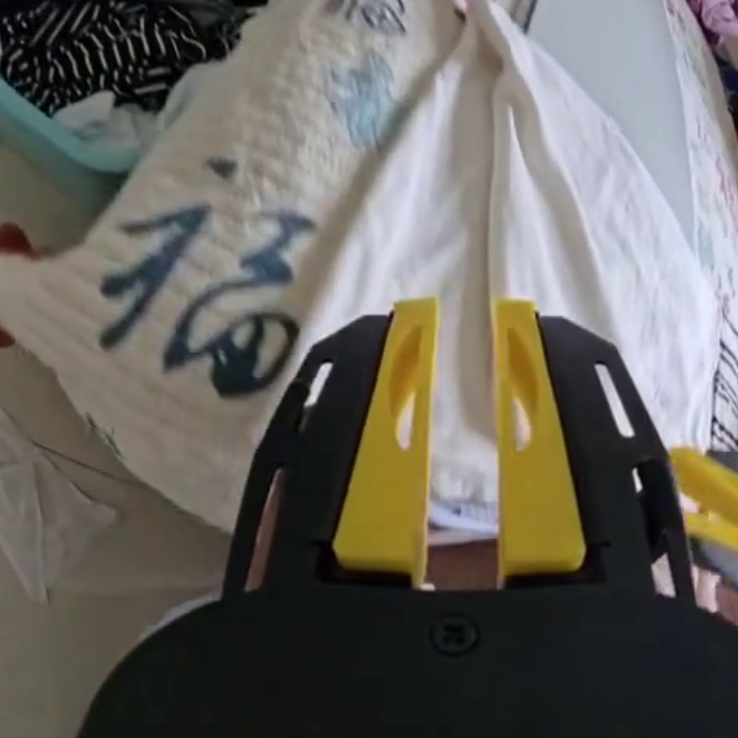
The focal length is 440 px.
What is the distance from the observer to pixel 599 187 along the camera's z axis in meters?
0.282

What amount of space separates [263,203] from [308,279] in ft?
0.124

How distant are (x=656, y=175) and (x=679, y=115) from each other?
0.284 meters

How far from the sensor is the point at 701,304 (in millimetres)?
377

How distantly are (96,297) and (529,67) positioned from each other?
1.017 ft

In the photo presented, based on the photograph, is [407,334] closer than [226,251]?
Yes

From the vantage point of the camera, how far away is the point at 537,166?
24.7 centimetres

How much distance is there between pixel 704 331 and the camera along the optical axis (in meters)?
0.381

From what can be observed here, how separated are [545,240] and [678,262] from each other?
0.219 m

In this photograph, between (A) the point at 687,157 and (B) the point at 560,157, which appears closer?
(B) the point at 560,157

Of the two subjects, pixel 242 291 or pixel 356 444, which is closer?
pixel 356 444

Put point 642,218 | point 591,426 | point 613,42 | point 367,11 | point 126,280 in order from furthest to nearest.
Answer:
1. point 613,42
2. point 642,218
3. point 367,11
4. point 126,280
5. point 591,426

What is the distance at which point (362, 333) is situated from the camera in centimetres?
10.7

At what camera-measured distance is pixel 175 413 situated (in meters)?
0.170

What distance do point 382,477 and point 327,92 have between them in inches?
7.69

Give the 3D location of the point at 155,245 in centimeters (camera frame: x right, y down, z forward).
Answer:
(-8.7, -4.5, 16.0)

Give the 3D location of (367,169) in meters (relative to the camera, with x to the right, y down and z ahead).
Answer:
(-0.003, -0.095, 0.196)

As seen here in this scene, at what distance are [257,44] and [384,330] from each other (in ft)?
0.666

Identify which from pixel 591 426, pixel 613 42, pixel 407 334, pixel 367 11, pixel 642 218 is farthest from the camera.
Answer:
pixel 613 42

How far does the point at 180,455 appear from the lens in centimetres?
17.9

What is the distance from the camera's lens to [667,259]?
0.333m

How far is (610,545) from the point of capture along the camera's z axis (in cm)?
6.0

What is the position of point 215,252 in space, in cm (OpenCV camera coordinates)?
(-6.2, -4.3, 16.5)
